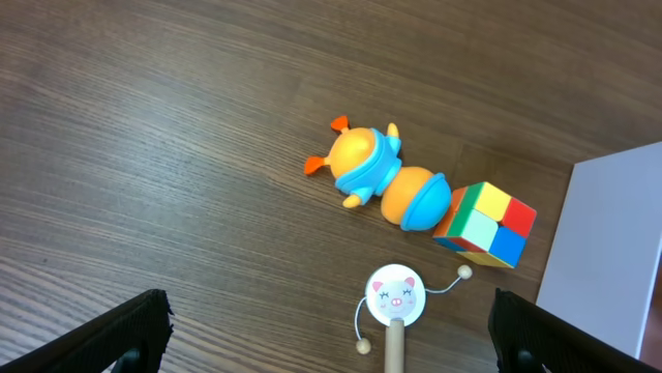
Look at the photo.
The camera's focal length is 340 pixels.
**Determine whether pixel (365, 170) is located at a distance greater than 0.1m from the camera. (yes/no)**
Yes

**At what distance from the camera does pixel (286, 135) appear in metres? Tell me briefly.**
Pixel (286, 135) has a depth from the camera of 0.294m.

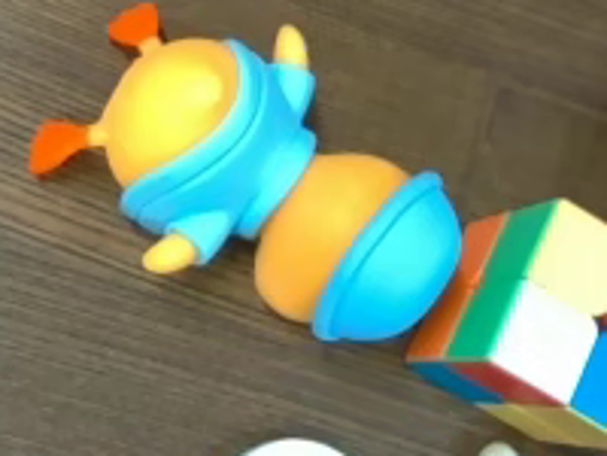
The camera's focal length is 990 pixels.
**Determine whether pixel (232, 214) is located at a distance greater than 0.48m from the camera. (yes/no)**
No

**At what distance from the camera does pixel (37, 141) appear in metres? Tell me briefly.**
Pixel (37, 141) has a depth from the camera of 0.274m.

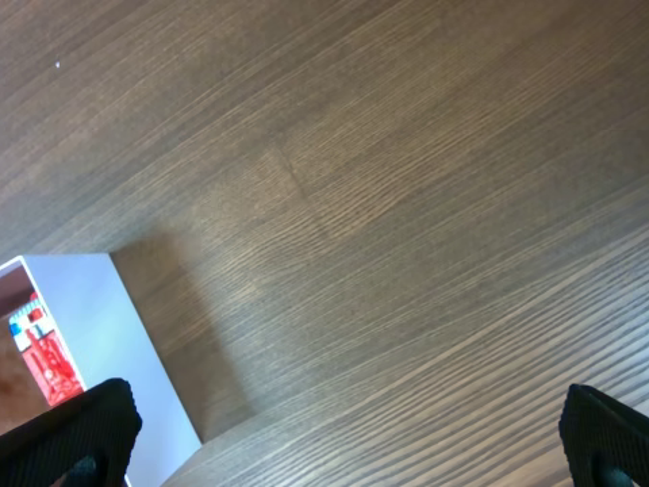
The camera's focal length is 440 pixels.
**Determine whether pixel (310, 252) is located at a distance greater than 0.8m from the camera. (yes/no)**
No

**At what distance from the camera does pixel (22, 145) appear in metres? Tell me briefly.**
Pixel (22, 145) has a depth from the camera of 0.418m.

